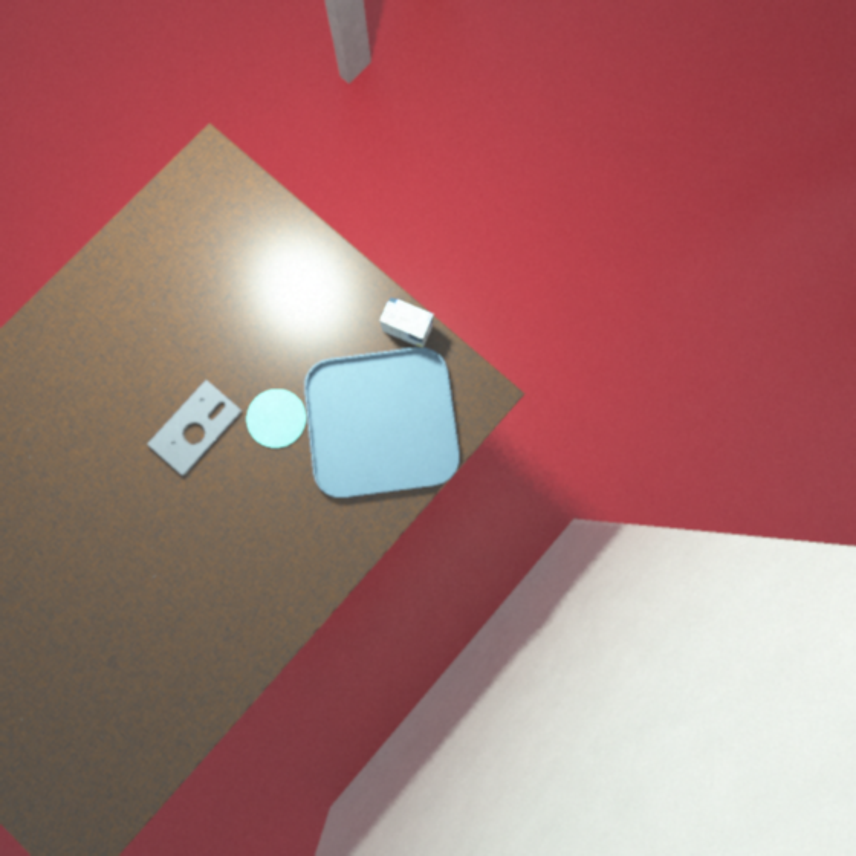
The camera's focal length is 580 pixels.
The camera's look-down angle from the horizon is 82°.
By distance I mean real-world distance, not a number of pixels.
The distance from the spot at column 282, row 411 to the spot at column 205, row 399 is 0.130 m.
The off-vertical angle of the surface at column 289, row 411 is 90°.
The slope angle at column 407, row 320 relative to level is 1°.
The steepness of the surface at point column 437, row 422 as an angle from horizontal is 0°.
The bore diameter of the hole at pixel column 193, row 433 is 0.039 m.
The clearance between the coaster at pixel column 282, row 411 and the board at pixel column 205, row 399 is 0.011 m.
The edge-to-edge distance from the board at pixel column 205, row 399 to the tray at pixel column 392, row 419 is 0.111 m.
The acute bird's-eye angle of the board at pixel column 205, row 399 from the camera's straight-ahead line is 39°.
